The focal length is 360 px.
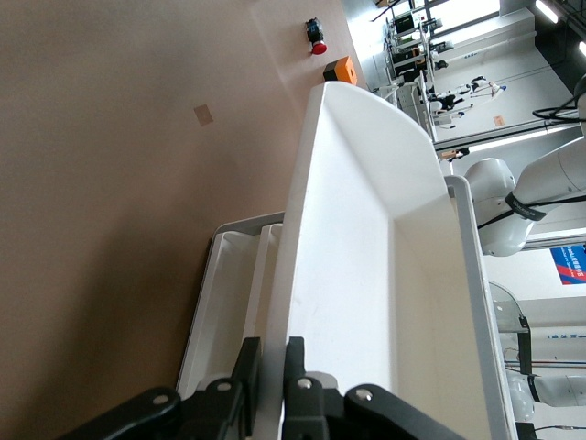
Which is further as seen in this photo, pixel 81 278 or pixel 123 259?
pixel 123 259

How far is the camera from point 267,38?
67.5cm

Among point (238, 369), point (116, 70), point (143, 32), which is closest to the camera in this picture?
point (238, 369)

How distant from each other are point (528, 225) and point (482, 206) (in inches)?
3.99

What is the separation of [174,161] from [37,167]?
0.146 m

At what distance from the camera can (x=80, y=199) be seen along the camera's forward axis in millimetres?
296

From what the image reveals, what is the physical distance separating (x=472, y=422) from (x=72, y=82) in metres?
0.421

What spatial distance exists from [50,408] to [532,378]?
1.632 m

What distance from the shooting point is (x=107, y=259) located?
30.9 cm

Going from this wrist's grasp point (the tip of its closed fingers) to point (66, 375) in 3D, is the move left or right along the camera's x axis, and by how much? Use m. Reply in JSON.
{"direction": "left", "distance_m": 0.162}

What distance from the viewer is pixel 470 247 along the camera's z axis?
0.281m

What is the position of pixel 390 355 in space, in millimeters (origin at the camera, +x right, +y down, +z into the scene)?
(79, 109, 295)

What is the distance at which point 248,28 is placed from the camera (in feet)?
2.010

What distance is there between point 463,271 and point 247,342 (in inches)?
9.17

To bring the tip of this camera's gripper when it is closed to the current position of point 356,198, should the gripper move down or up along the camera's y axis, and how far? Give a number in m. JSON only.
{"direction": "up", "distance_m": 0.084}

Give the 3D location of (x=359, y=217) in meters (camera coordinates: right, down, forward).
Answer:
(0.054, -0.005, 0.300)

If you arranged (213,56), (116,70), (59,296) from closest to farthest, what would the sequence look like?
(59,296), (116,70), (213,56)

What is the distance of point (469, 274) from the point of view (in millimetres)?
271

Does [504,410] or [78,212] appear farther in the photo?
[78,212]

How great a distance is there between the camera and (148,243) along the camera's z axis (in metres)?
0.351

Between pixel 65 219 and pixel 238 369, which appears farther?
pixel 65 219

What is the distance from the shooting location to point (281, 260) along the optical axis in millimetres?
173

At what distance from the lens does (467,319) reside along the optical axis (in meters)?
0.293

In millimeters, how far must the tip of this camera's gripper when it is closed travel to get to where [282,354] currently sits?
19

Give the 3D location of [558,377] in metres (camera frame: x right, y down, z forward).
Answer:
(0.961, 0.561, 1.290)

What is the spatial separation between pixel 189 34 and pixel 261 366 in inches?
17.94

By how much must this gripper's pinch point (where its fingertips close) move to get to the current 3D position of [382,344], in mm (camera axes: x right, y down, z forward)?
(81, 36, 124)
